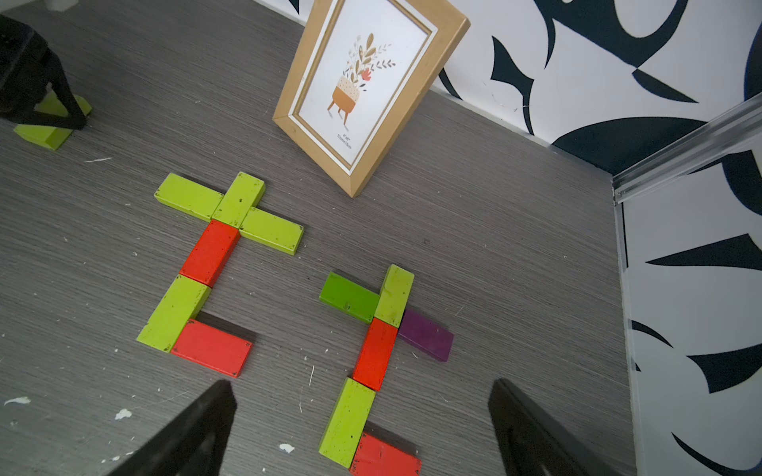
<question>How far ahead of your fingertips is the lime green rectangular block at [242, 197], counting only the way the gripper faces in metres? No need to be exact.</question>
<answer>roughly 0.21 m</answer>
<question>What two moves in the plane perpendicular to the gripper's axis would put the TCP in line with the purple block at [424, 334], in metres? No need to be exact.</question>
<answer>right: 0.06 m, then down: 0.12 m</answer>
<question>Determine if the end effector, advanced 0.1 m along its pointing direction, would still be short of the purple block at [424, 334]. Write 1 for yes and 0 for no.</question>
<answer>1</answer>
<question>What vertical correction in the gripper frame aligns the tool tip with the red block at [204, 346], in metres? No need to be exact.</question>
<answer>down: 0.10 m</answer>
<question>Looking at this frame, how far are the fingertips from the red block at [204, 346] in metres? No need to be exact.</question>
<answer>roughly 0.20 m</answer>
